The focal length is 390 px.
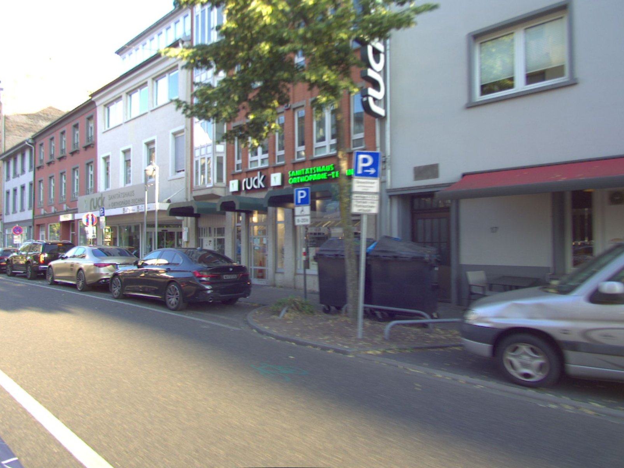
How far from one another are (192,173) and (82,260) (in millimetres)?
5551

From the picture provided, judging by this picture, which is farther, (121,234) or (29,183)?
(29,183)

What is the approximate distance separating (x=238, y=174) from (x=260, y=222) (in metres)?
2.23

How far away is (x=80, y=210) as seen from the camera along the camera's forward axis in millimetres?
20465

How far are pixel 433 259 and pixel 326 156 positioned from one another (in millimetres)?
5668

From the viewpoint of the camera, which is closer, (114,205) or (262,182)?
(262,182)

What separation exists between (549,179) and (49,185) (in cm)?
3130

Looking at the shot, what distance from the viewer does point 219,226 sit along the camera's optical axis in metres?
15.0

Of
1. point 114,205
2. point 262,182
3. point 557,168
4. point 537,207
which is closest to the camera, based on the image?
point 557,168

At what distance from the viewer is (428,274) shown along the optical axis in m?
7.11

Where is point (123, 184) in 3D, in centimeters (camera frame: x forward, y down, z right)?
(2029, -257, -1012)

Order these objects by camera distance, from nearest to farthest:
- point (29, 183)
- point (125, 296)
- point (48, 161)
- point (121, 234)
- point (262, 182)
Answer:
point (125, 296) → point (262, 182) → point (121, 234) → point (48, 161) → point (29, 183)

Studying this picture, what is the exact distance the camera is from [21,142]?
1427 inches

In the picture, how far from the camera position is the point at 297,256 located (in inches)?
493

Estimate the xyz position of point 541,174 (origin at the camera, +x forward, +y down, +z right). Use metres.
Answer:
(7.31, -1.04, 4.12)

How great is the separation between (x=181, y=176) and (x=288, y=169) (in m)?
6.23

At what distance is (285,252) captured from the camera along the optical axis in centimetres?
1308

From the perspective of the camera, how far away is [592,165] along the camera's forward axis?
7143 mm

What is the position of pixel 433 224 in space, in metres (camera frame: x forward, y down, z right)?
(10.02, -0.22, 3.04)

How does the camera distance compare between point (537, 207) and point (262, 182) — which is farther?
point (262, 182)

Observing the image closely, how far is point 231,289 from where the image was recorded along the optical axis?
8644 mm

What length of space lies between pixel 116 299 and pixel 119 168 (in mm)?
12317

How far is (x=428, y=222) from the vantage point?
33.4 ft
